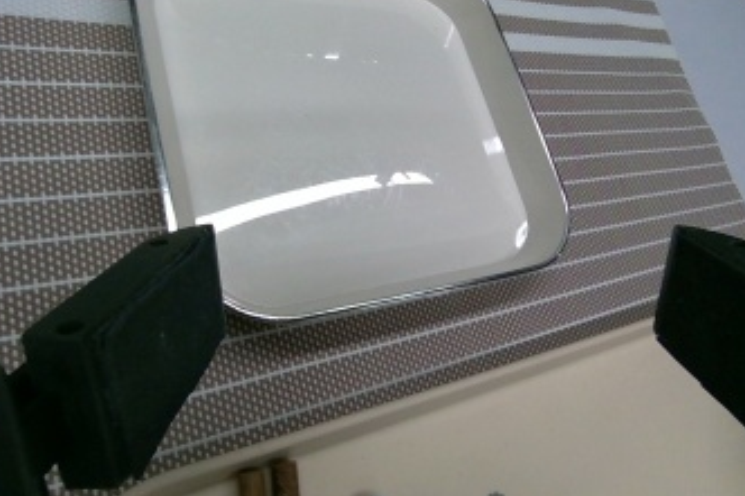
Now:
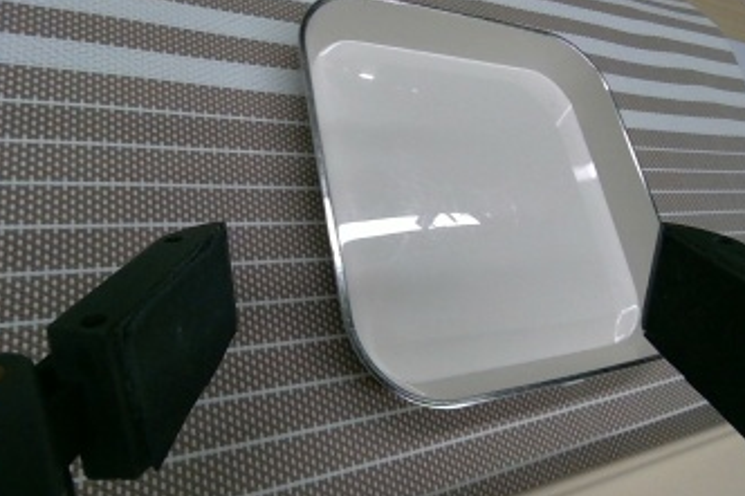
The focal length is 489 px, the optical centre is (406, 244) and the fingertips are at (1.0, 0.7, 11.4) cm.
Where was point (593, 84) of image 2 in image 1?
[479, 9]
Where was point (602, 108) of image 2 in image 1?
[489, 35]
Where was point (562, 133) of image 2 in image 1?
[450, 56]
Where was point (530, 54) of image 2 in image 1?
out of view
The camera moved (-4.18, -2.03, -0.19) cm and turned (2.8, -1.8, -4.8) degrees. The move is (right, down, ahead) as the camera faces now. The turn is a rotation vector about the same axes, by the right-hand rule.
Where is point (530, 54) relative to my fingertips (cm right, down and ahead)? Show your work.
In image 1: out of view, so can't triangulate
Estimated depth ≈ 22.7 cm
Right of the camera = (x - centre x) × depth / focal length = (530 - 406) × 22.7 / 489 = 5.8 cm
Down from the camera = (y - centre y) × depth / focal length = (54 - 244) × 22.7 / 489 = -8.8 cm
From the fingertips = (right, down, depth) - fingertips = (5.8, -8.8, 22.7) - (1.0, 0.7, 11.4) = (4.8, -9.5, 11.3) cm
Is that point where the fingertips would close? no
